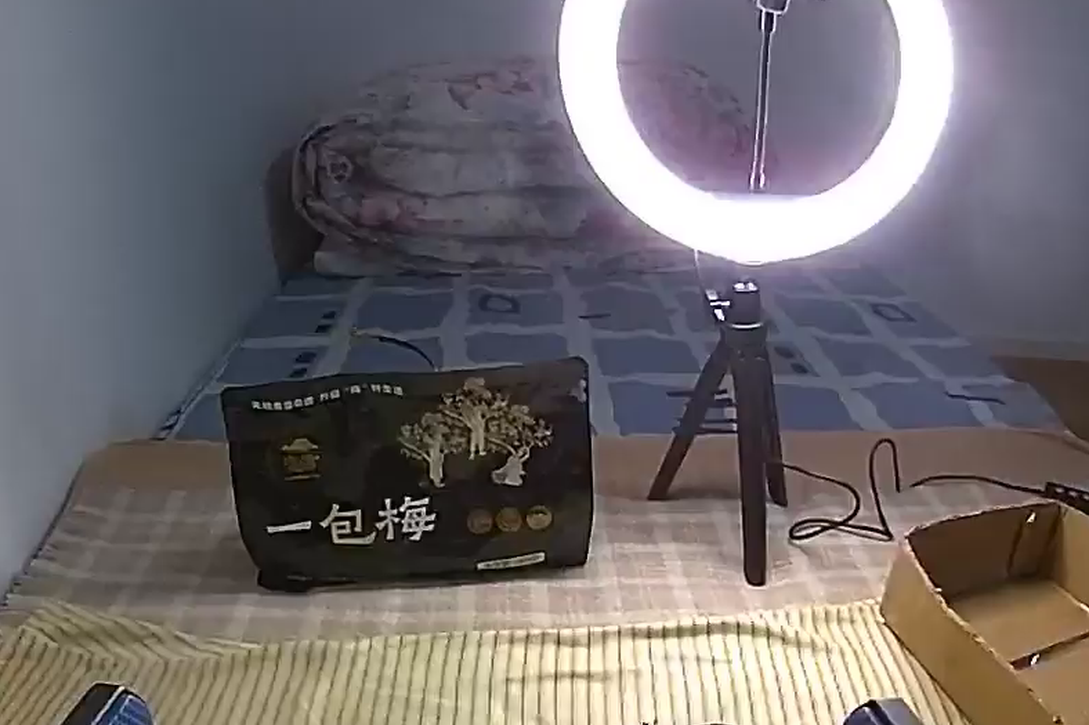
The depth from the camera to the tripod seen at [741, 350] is 560 millimeters.
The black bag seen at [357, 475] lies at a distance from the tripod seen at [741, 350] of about 271 millimeters.
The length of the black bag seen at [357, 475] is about 238 millimeters.
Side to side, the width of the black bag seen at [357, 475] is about 143 millimeters.
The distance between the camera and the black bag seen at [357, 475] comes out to 551 millimeters.
